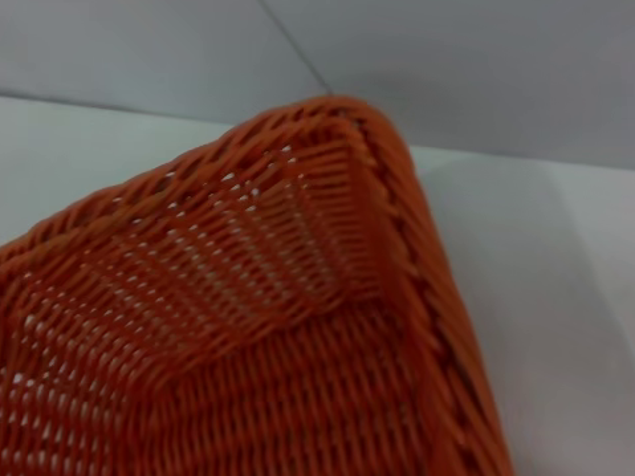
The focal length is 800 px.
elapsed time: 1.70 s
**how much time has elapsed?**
1.70 s

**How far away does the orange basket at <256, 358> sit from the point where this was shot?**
approx. 365 millimetres

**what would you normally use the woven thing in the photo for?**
it's normally used for holding, storing or carrying things.

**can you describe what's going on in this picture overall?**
a reddish-orange woven basket sits on a white surface, seen from above at an angle so you can look down into it. no items are visible in the part of the basket that's in view. behind it is a plain, pale wall or panel with a seam running up it, and the image is a bit blurry.

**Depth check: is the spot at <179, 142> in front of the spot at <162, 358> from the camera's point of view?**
no

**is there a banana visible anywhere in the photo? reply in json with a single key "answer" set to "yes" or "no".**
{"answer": "no"}

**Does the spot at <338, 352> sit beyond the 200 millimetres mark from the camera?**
yes

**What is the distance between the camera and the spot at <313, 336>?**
approx. 357 millimetres

